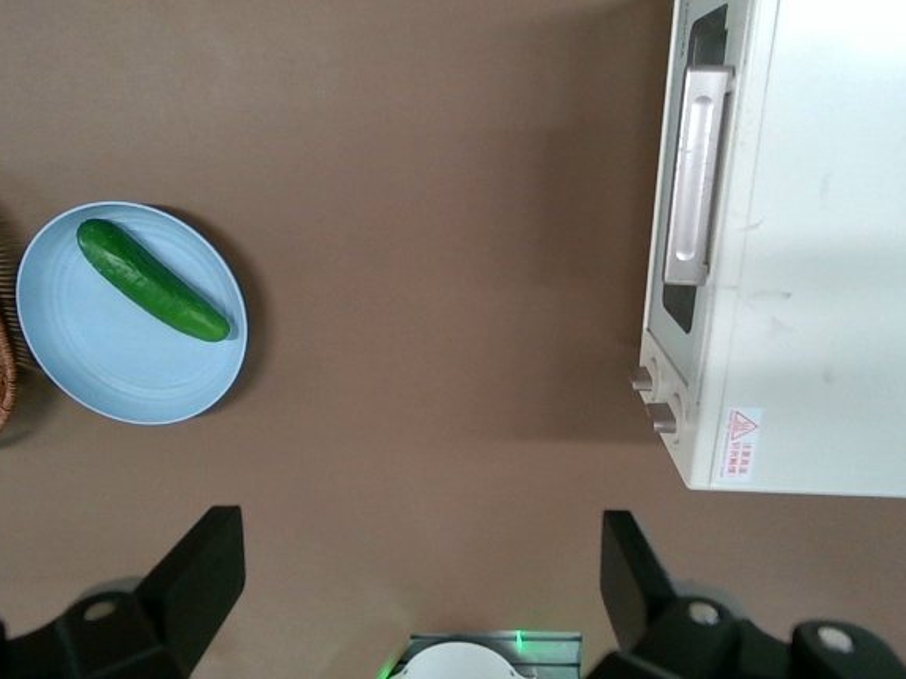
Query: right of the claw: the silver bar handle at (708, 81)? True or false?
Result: true
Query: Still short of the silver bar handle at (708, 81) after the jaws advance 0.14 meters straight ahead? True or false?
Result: true
